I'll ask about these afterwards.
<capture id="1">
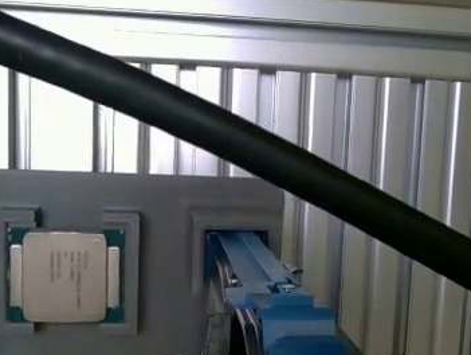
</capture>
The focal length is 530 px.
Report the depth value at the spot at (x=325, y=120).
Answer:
0.276 meters.
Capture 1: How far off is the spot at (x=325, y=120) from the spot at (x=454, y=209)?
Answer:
0.088 meters.
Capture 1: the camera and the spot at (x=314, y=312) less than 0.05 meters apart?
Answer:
No.
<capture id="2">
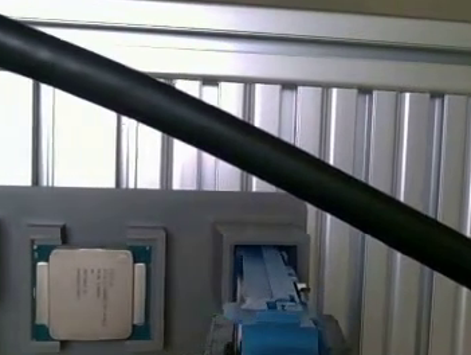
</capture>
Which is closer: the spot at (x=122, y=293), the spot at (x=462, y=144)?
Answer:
The spot at (x=122, y=293).
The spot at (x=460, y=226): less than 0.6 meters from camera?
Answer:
Yes.
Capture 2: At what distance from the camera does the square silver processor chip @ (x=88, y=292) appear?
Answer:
0.239 meters.
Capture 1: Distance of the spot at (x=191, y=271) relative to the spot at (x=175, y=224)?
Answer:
0.024 meters.
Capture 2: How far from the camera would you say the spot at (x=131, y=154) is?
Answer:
0.259 meters.
